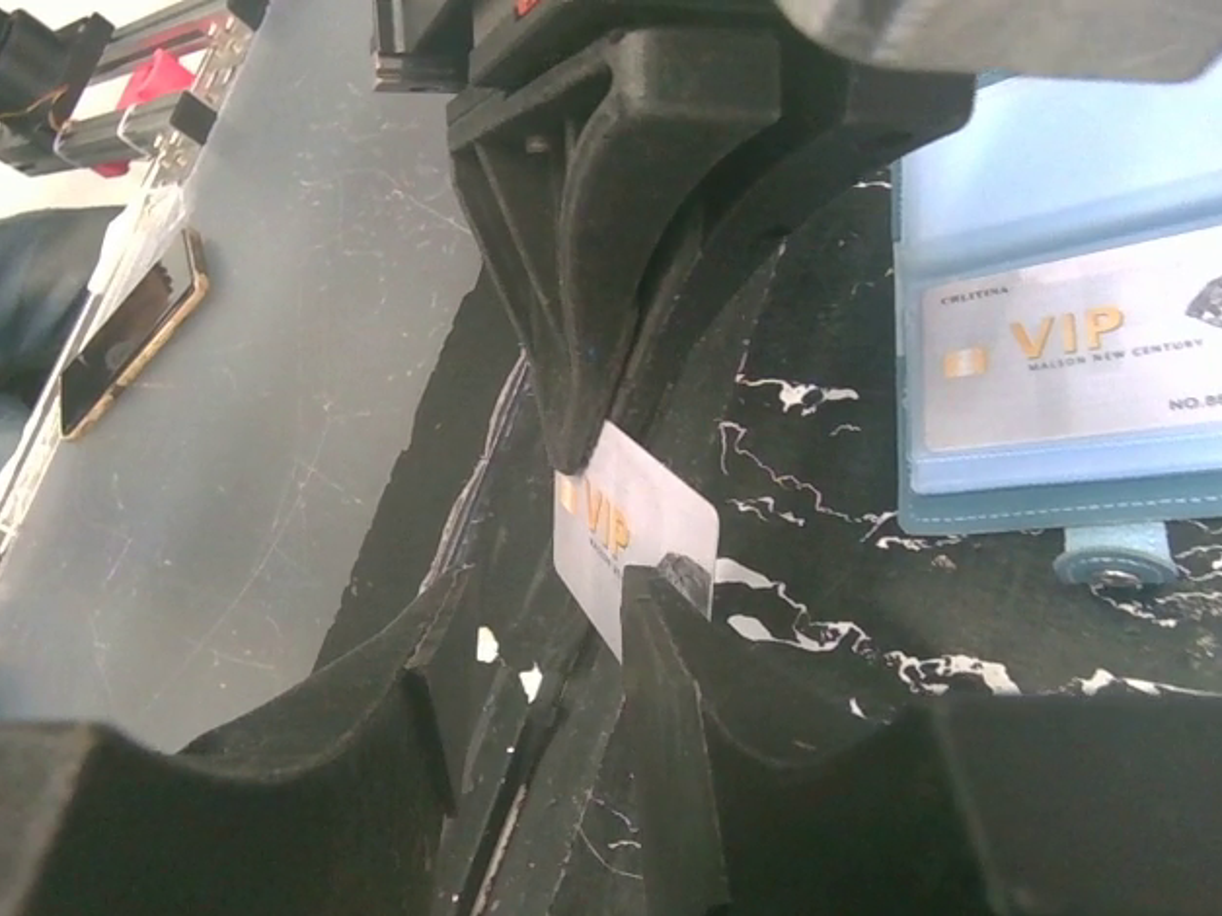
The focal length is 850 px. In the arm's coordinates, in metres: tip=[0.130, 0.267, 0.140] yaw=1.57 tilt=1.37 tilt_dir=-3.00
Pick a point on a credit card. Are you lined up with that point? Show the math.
Credit card: pixel (1133, 340)
Where the gripper would land if lowered vertically: (797, 699)
Gap right in the image ≈ 0.105 m
Gap up in the image ≈ 0.077 m
Image right, in the arm's axes = (cos(yaw), sin(yaw)) = (cos(1.57), sin(1.57)) = (0.001, 1.000)
Image up, in the arm's axes = (-sin(yaw), cos(yaw)) = (-1.000, 0.001)
Move = gap right × image right + gap up × image up = 0.105 × (0.001, 1.000) + 0.077 × (-1.000, 0.001) = (-0.077, 0.105) m
Goal = tip + move = (0.130, 0.267) + (-0.077, 0.105) = (0.053, 0.372) m
Length of the move = √((-0.077)² + 0.105²) = 0.130 m
Lined up (within 0.02 m)? 0.130 ≥ 0.02, so no
